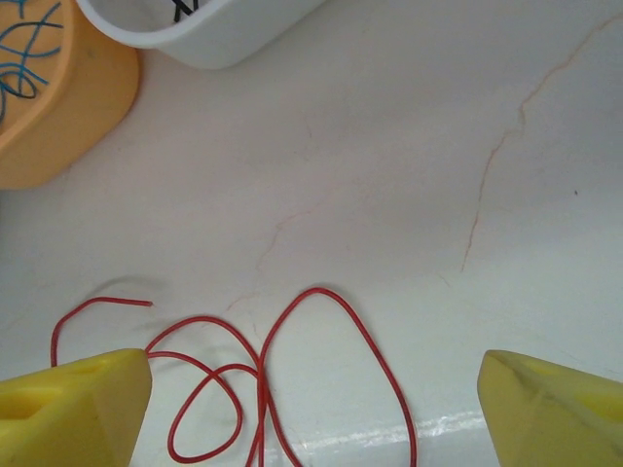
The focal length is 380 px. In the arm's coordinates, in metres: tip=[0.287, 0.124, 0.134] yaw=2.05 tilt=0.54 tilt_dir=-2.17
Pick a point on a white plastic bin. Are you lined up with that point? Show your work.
White plastic bin: at (228, 29)
Going straight down, the gripper lands at: (373, 296)
Error right in the picture: about -0.065 m
Error up in the picture: about 0.132 m
Picture right, in the arm's axes = (cos(yaw), sin(yaw)) = (cos(2.05), sin(2.05)) = (-0.461, 0.887)
Picture up, in the arm's axes = (-sin(yaw), cos(yaw)) = (-0.887, -0.461)
Move = error right * picture right + error up * picture up = -0.065 * (-0.461, 0.887) + 0.132 * (-0.887, -0.461) = (-0.087, -0.119) m
Goal = tip + move = (0.287, 0.124) + (-0.087, -0.119) = (0.200, 0.005) m
Distance to move = sqrt((-0.087)^2 + (-0.119)^2) = 0.147 m
Lined up (within 0.02 m)? 0.147 >= 0.02, so no
